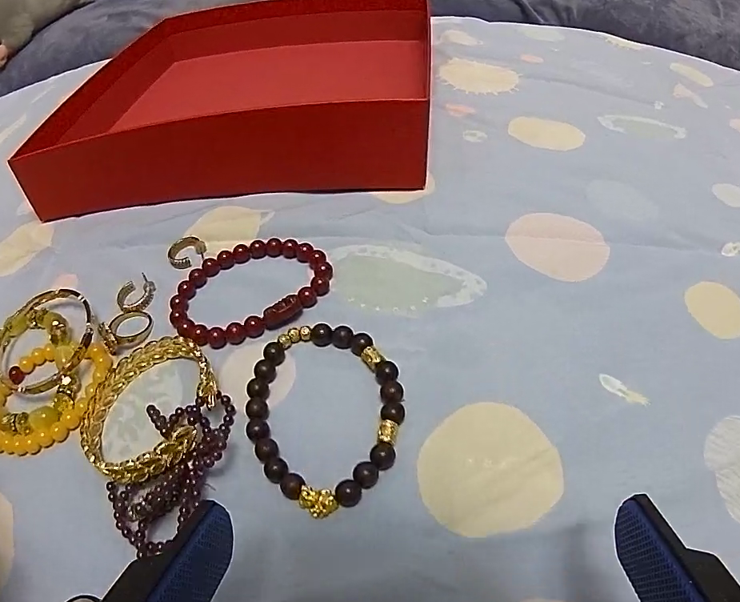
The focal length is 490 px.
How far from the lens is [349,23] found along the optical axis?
1.272 ft

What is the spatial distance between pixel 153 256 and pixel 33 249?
9.7 cm

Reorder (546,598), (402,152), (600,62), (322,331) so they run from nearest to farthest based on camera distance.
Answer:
(546,598) < (322,331) < (402,152) < (600,62)

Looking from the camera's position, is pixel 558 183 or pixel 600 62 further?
pixel 600 62

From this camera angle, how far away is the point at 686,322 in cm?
18.0

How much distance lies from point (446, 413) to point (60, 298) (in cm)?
19.4

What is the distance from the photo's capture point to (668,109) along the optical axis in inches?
12.58

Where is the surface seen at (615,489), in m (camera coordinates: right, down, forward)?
(0.078, 0.059, 0.136)

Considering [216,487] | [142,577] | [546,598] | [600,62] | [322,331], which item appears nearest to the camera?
[142,577]

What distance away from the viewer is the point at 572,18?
29.98 inches

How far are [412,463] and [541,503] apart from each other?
0.139ft

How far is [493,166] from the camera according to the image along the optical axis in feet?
0.84

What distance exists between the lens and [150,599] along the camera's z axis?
0.07m

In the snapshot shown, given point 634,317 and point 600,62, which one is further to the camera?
point 600,62

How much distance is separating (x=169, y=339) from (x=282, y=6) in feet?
1.10

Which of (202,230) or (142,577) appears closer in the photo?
(142,577)

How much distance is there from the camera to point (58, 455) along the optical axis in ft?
0.52

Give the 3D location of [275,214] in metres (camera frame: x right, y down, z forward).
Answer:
(-0.046, -0.042, 0.237)

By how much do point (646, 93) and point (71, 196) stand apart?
0.42 m

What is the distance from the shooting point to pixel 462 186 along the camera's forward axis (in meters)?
0.24

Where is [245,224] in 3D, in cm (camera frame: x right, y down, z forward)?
(-6.0, -3.8, 23.4)

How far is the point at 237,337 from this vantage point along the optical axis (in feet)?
0.61

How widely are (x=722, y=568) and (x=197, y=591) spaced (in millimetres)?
109
